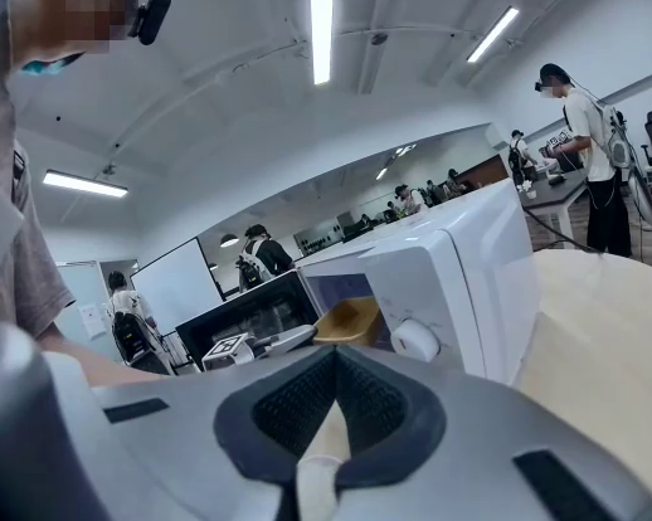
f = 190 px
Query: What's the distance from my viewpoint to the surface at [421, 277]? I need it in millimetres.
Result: 116 millimetres
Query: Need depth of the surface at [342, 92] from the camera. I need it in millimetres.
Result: 2656 millimetres
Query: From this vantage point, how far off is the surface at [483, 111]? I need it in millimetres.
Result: 2653 millimetres
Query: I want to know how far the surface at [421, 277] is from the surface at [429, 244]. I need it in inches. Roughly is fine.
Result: 1 inch
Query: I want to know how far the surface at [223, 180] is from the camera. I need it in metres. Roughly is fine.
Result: 2.85 metres
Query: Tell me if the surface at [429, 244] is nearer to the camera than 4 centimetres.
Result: no
